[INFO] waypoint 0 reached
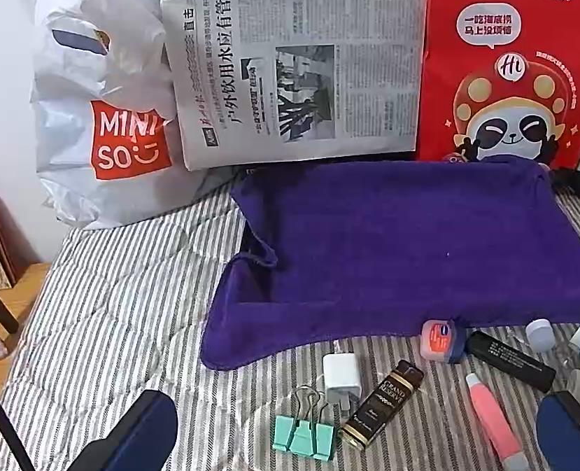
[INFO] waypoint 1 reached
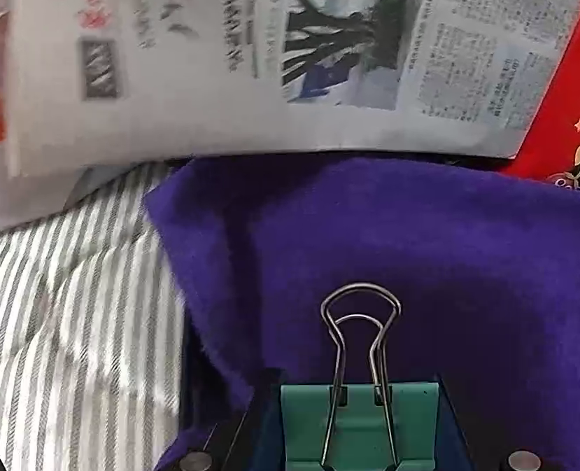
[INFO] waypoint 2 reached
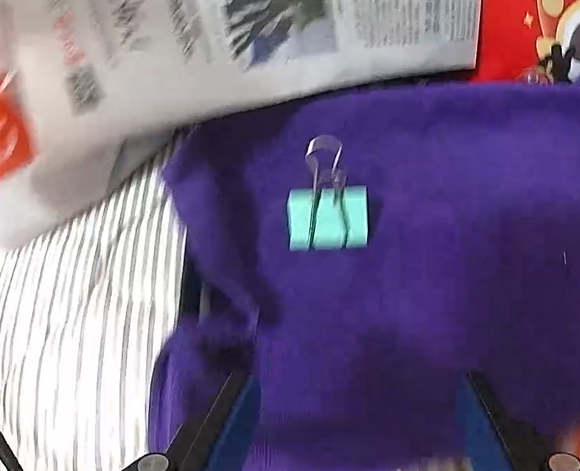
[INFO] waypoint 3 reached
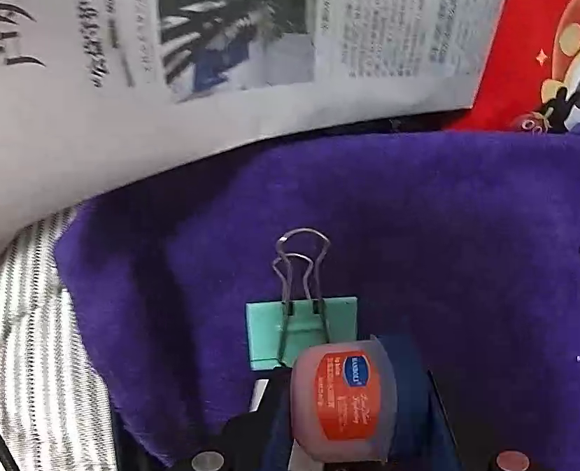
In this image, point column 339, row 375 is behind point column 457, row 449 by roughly 29 mm.
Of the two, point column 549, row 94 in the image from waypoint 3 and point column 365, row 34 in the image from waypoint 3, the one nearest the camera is point column 365, row 34 in the image from waypoint 3.
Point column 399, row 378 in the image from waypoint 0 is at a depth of 300 mm.
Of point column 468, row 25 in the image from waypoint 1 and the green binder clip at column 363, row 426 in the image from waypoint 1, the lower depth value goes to the green binder clip at column 363, row 426 in the image from waypoint 1.
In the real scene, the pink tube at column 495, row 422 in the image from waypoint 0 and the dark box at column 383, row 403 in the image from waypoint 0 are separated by 84 mm, point to point.
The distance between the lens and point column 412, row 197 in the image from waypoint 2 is 242 mm.
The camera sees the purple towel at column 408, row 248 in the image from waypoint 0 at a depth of 413 mm.
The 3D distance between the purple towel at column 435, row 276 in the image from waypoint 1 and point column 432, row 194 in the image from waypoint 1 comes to 46 mm.
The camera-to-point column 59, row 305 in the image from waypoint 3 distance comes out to 179 mm.
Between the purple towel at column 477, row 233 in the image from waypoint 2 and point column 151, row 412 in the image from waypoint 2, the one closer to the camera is point column 151, row 412 in the image from waypoint 2.
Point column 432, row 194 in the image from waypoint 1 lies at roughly 228 mm from the camera.
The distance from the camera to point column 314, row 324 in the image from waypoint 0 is 334 mm.
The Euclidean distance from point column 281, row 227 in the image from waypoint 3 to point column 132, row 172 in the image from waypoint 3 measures 79 mm.
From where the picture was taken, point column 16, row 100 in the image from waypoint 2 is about 179 mm away.
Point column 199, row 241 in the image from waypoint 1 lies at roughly 173 mm from the camera.
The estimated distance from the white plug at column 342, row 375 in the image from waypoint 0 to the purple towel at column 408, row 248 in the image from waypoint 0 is 169 mm.
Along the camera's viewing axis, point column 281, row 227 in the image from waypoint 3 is 192 mm out.
